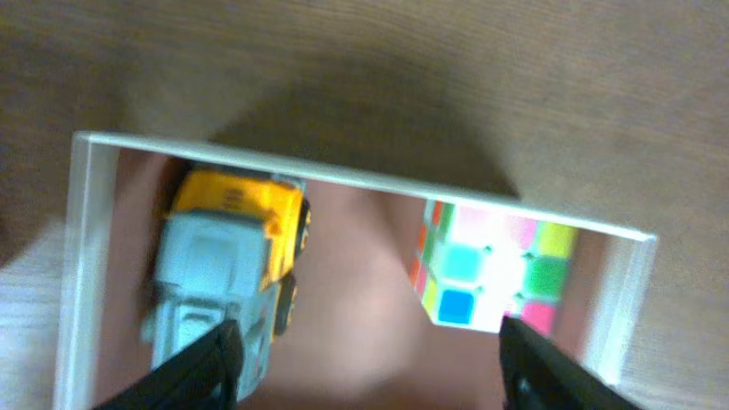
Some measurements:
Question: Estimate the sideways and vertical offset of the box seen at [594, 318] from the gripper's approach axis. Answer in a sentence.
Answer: Aligning the claw with the box seen at [594, 318] in the end effector's frame takes 0.145 metres to the right and 0.090 metres down.

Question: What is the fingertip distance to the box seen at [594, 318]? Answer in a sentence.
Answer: The box seen at [594, 318] lies roughly 0.202 metres from the fingertips.

